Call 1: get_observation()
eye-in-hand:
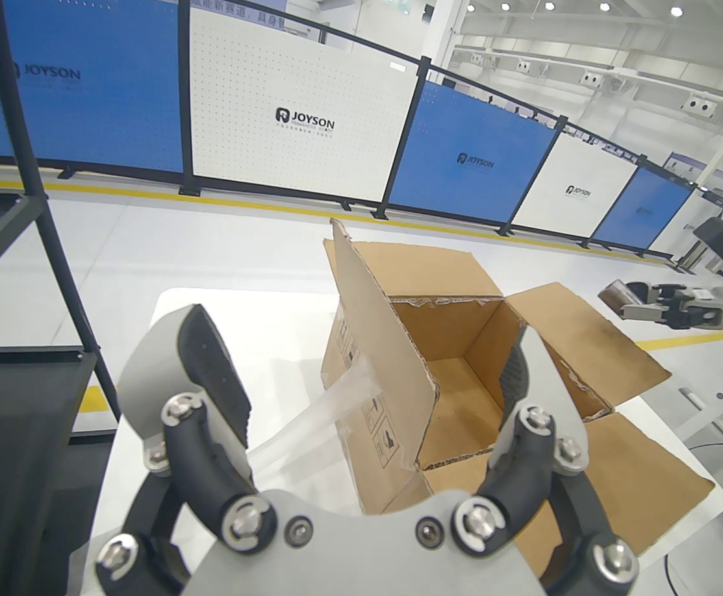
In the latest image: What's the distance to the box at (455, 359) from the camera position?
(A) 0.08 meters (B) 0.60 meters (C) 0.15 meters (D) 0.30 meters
B

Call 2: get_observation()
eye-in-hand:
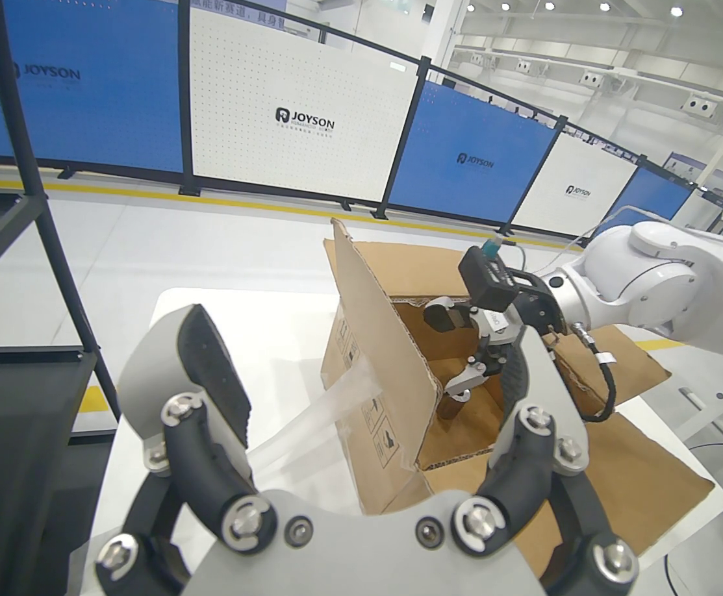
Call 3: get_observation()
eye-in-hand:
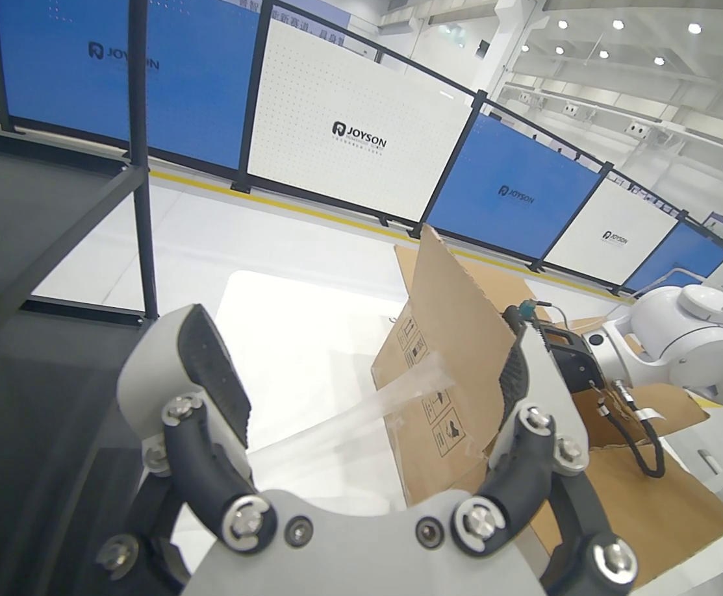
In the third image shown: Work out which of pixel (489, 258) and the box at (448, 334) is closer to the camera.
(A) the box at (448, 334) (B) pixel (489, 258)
A

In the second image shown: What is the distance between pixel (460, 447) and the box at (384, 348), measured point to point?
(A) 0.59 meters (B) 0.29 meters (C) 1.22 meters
B

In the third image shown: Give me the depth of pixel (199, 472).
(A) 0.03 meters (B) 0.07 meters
B

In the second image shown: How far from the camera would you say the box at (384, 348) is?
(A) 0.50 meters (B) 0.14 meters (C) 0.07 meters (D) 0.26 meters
D

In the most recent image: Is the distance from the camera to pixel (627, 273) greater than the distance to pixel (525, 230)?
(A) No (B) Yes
B

